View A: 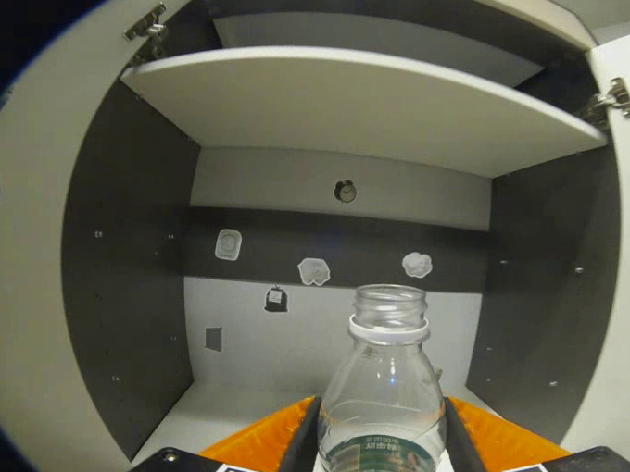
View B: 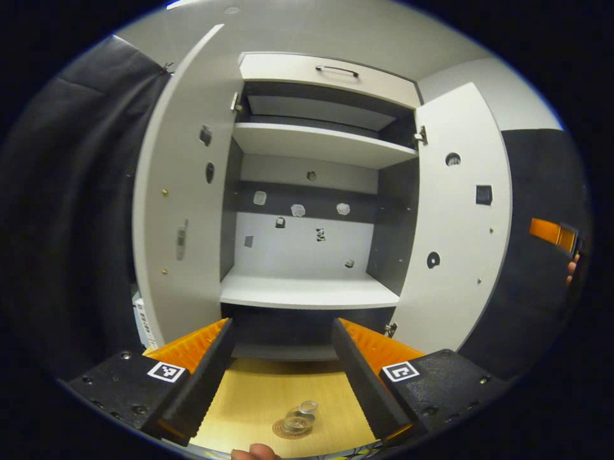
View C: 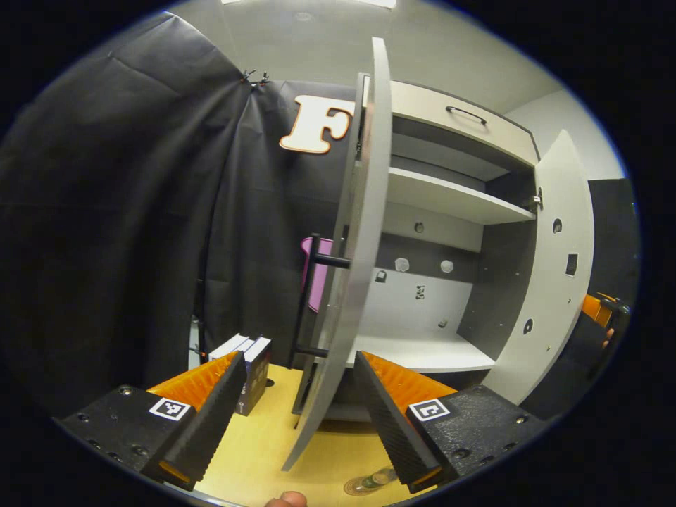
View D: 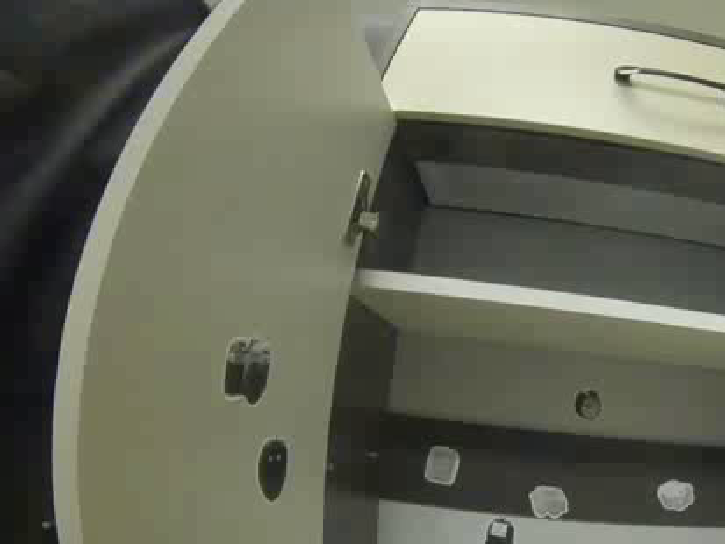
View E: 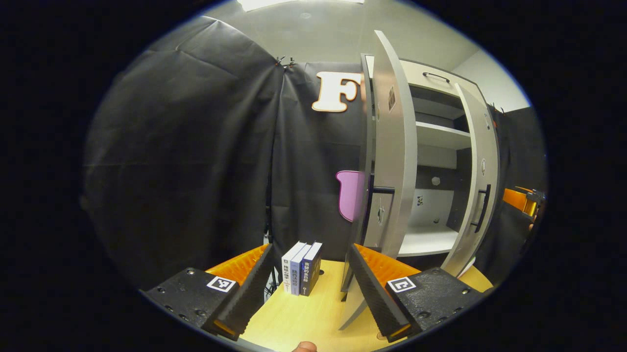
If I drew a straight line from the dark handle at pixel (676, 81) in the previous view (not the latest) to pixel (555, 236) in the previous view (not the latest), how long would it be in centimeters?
about 30.0 cm
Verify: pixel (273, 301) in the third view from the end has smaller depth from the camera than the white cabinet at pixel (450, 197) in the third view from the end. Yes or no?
no
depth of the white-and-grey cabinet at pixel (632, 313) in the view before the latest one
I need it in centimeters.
about 39.2 cm
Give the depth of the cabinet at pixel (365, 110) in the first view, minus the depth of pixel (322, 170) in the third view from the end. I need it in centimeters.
-41.7 cm
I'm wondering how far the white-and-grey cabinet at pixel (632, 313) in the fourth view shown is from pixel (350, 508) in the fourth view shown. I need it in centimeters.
about 34.1 cm
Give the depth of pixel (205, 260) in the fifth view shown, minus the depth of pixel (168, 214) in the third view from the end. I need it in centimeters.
-7.5 cm
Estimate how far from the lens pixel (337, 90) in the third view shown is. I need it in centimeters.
about 65.8 cm
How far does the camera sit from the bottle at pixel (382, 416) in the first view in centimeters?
about 9.8 cm
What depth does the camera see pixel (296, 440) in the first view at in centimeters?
about 9.3 cm
